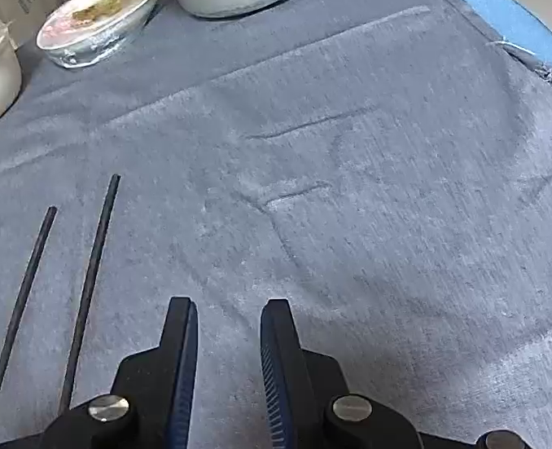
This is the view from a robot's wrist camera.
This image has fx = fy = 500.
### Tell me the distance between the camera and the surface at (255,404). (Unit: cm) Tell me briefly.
Looks like 25.5 centimetres.

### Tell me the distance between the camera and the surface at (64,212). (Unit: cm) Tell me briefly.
Looks like 39.8 centimetres.

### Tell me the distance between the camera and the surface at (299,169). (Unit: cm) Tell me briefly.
Looks like 35.4 centimetres.

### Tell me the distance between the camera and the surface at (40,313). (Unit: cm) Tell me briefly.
Looks like 33.3 centimetres.

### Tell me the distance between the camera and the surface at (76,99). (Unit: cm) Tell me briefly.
Looks like 51.7 centimetres.

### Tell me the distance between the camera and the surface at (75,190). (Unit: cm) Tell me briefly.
Looks like 41.2 centimetres.

